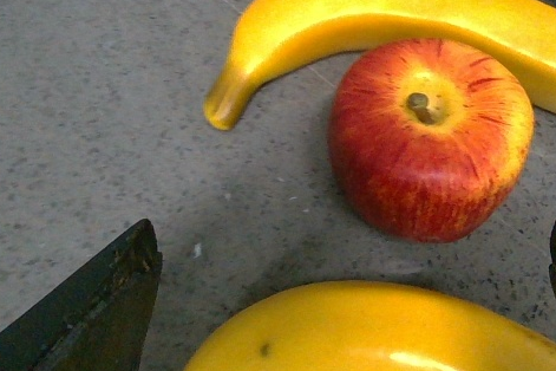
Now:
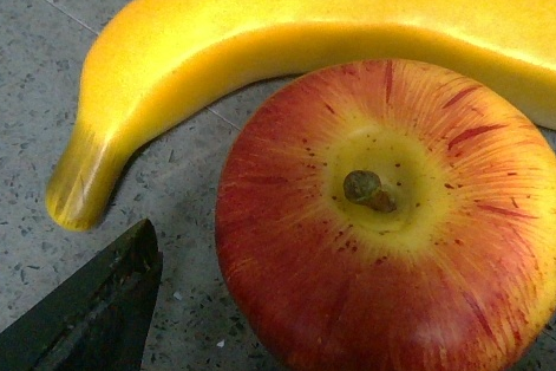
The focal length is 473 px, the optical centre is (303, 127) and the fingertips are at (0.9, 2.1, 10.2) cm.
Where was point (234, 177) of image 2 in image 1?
[347, 88]
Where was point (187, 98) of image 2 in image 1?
[299, 55]
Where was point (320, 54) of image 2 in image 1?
[392, 37]
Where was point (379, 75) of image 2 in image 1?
[434, 45]
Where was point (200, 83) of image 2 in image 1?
[310, 45]
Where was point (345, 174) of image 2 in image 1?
[409, 94]
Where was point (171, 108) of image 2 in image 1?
[288, 60]
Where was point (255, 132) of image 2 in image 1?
[360, 67]
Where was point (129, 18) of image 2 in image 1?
out of view
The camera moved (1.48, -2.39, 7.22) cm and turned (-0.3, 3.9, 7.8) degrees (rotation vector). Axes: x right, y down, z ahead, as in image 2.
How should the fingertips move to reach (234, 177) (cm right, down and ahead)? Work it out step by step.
Same point in image 1: (347, 88)
Lens distortion: small
With the camera's turn undone = (347, 88) rotated by (0.3, -3.9, -7.8) degrees = (309, 82)
Shift in y = 82 - 177 = -95 px
Pixels from centre = 82 - 127 = -45 px
Depth = (focal length * move down - pixels from centre * move ahead) / shift = (473 * (-2.39) - (-45) * 7.22) / (-95) = (-1130.47 - (-324.9)) / (-95) = -805.57 / (-95) = 8.5 cm
Right of the camera = (x - centre x) * depth / focal length = (234 - 303) * 8.5 / 473 = -1.2 cm
Down from the camera = (y - centre y) * depth / focal length = (177 - 127) * 8.5 / 473 = 0.9 cm
From the fingertips = (right, down, depth) - fingertips = (-1.2, 0.9, 8.5) - (0.9, 2.1, 10.2) = (-2.1, -1.2, -1.7) cm
Between the fingers? no
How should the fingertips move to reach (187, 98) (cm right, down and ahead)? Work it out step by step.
Same point in image 1: (299, 55)
Lens distortion: small
With the camera's turn undone = (299, 55) rotated by (0.3, -3.9, -7.8) degrees = (257, 56)
Shift in x = 257 - 187 = 70 px
Pixels from centre = 257 - 303 = -46 px
Depth = (focal length * move right - pixels from centre * move ahead) / shift = (473 * 1.48 - (-46) * 7.22) / 70 = (700.04 - (-332.12)) / 70 = 1032.16 / 70 = 14.7 cm
Right of the camera = (x - centre x) * depth / focal length = (187 - 303) * 14.7 / 473 = -3.6 cm
Down from the camera = (y - centre y) * depth / focal length = (98 - 127) * 14.7 / 473 = -0.9 cm
From the fingertips = (right, down, depth) - fingertips = (-3.6, -0.9, 14.7) - (0.9, 2.1, 10.2) = (-4.5, -3.0, 4.5) cm
Between the fingers? no
